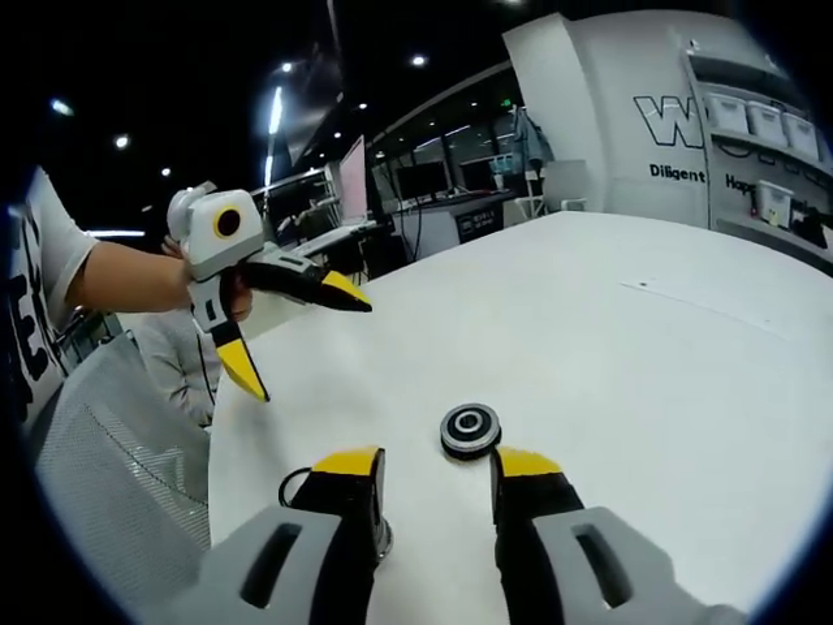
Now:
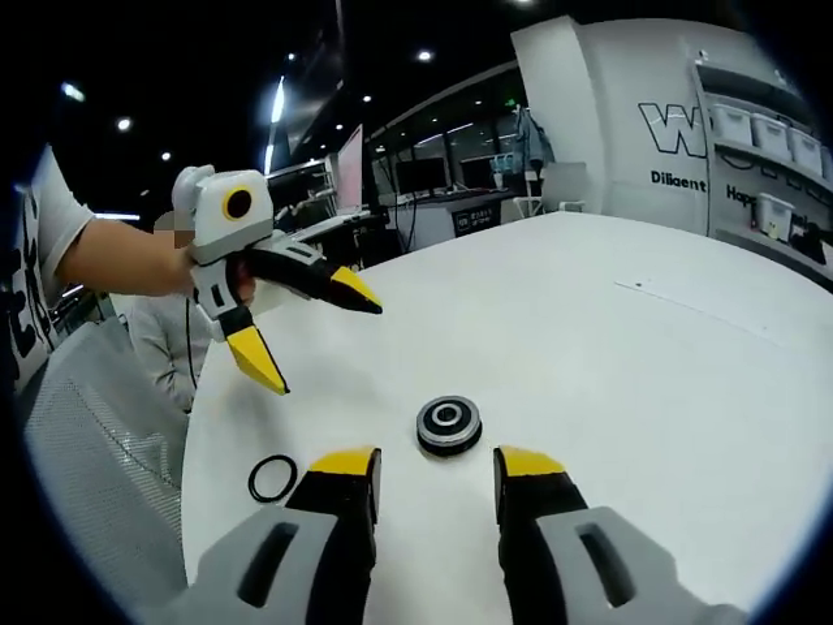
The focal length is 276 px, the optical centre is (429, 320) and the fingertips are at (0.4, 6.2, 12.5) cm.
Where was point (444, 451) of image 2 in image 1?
[466, 456]
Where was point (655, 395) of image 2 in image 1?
[659, 393]
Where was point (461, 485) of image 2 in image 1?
[480, 489]
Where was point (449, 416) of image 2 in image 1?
[471, 422]
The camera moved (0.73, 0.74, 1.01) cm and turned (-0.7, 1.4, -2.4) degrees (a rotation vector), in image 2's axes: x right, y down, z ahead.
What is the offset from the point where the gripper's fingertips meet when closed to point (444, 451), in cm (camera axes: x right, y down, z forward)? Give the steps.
In image 1: (466, 456)
Lens distortion: small
Without the rotation = (466, 456) rotated by (0.7, -1.4, 2.4) degrees = (453, 453)
Parallax in x = 453 − 444 = 9 px, too small to triangulate
Depth by eye ≈ 15.8 cm
Right of the camera ≈ 0.9 cm
Down from the camera ≈ 8.1 cm
Offset = (right, down, depth) − fingertips = (0.9, 8.1, 15.8) − (0.4, 6.2, 12.5) = (0.5, 1.9, 3.3) cm
Between the fingers? no
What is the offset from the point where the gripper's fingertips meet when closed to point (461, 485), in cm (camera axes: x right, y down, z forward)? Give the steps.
In image 1: (480, 489)
Lens distortion: too large to triangulate
Depth by eye ≈ 14.1 cm
Right of the camera ≈ 1.9 cm
Down from the camera ≈ 9.7 cm
Offset = (right, down, depth) − fingertips = (1.9, 9.7, 14.1) − (0.4, 6.2, 12.5) = (1.5, 3.5, 1.6) cm
Between the fingers? no
